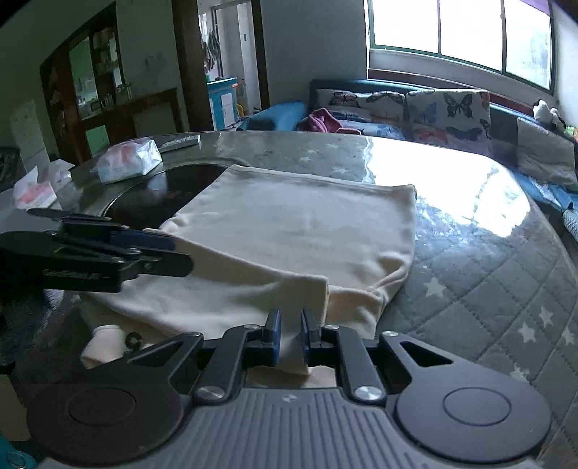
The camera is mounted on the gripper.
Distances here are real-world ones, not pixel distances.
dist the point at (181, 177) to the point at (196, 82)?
2256 mm

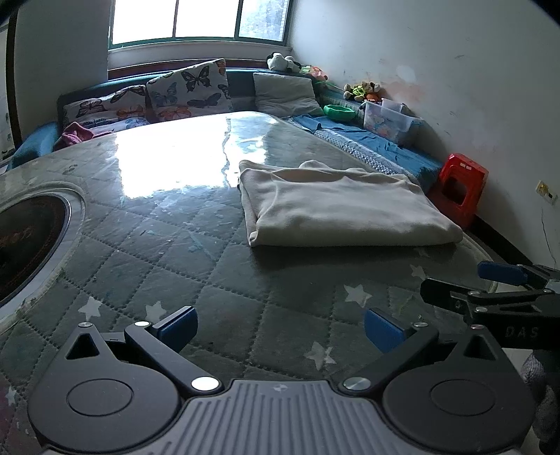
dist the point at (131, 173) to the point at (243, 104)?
1889 mm

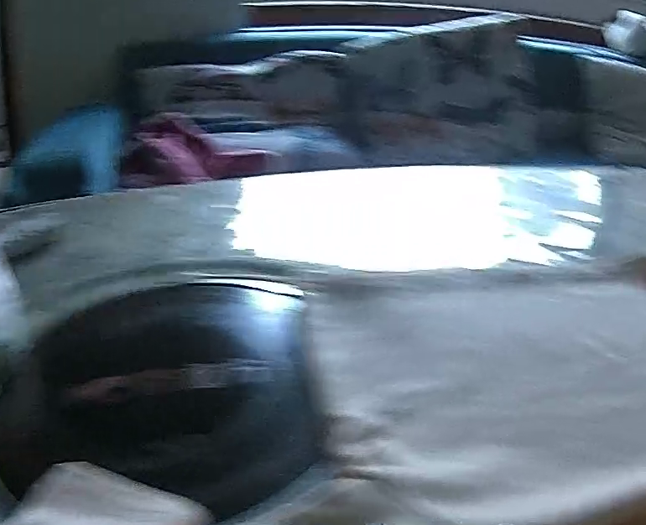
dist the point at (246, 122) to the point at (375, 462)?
1639 mm

